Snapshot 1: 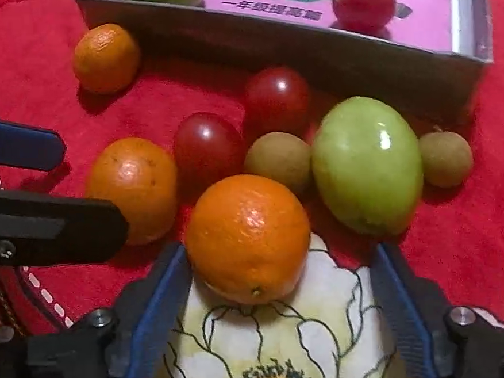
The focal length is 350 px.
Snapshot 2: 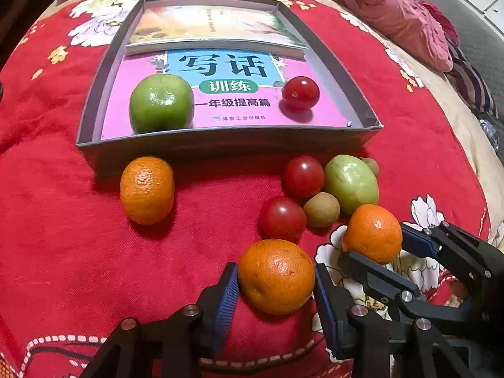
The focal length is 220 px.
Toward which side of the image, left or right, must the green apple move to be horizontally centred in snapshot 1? left
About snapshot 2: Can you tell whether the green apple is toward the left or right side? left
